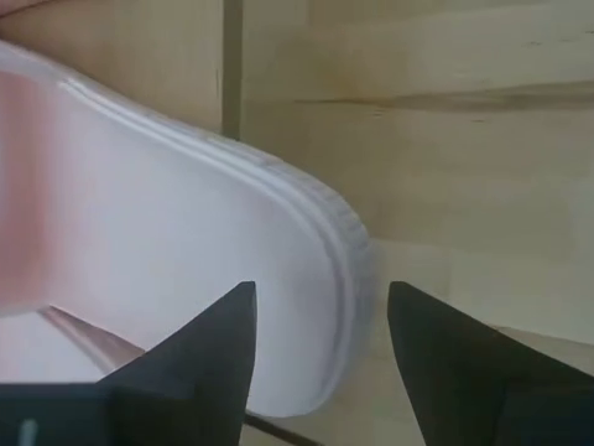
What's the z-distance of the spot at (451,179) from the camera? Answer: 246 millimetres
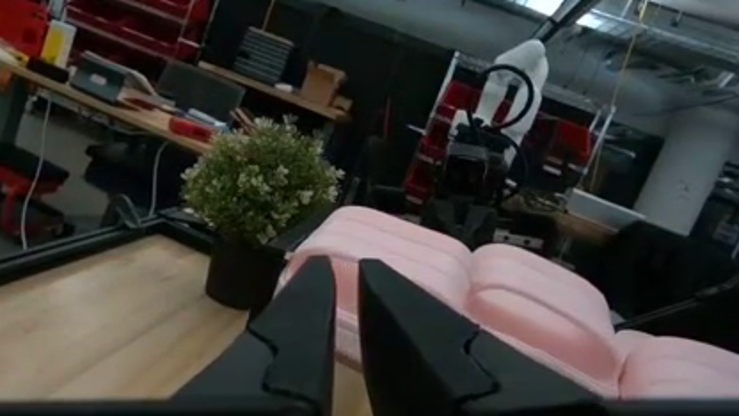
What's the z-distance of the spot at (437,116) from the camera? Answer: 4430 millimetres
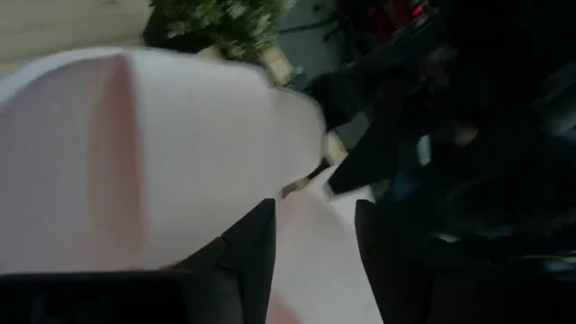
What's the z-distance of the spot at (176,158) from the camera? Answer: 133 millimetres
